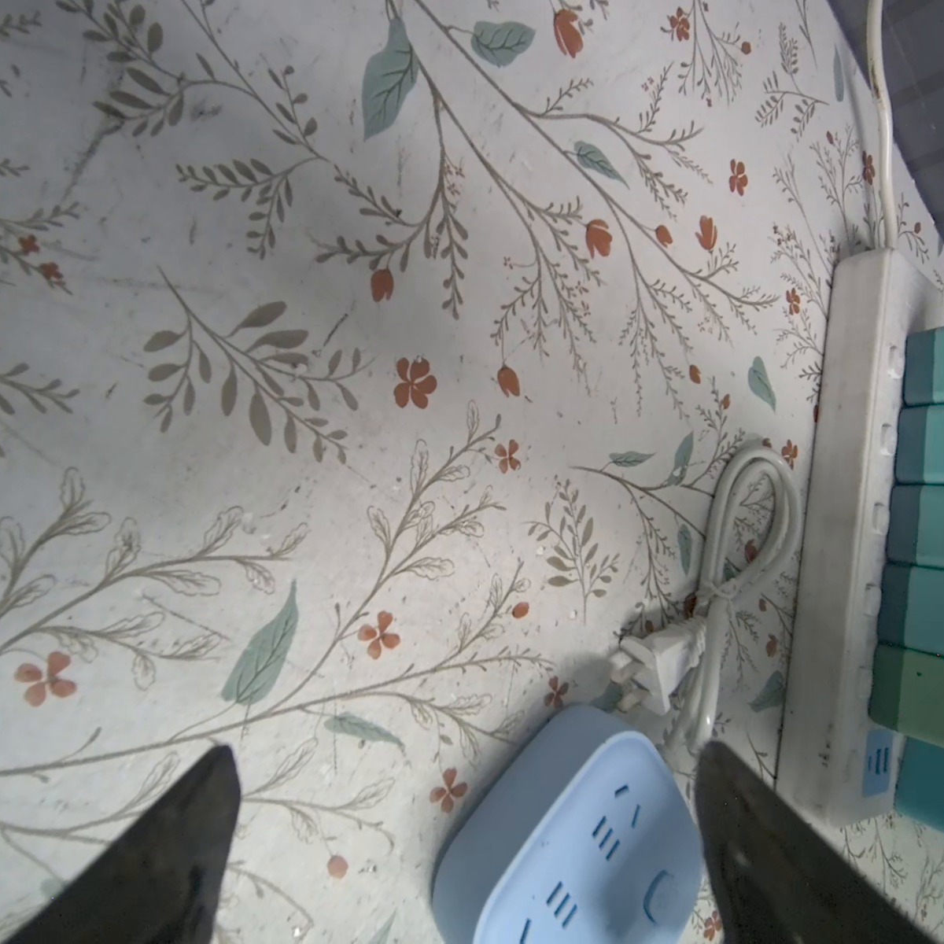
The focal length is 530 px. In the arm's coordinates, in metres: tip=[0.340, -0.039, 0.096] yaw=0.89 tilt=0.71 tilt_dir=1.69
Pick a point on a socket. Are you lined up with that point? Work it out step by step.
Socket: pixel (576, 835)
Going straight down, the gripper lands at: (322, 651)
Gap right in the image ≈ 0.081 m
Gap up in the image ≈ -0.065 m
Image right, in the arm's axes = (cos(yaw), sin(yaw)) = (cos(0.89), sin(0.89)) = (0.629, 0.777)
Image up, in the arm's axes = (-sin(yaw), cos(yaw)) = (-0.777, 0.629)
Move = gap right * image right + gap up * image up = 0.081 * (0.629, 0.777) + (-0.065) * (-0.777, 0.629) = (0.101, 0.022) m
Goal = tip + move = (0.340, -0.039) + (0.101, 0.022) = (0.441, -0.017) m
Distance to move = sqrt(0.101^2 + 0.022^2) = 0.103 m
Lined up (within 0.02 m)? 0.103 >= 0.02, so no
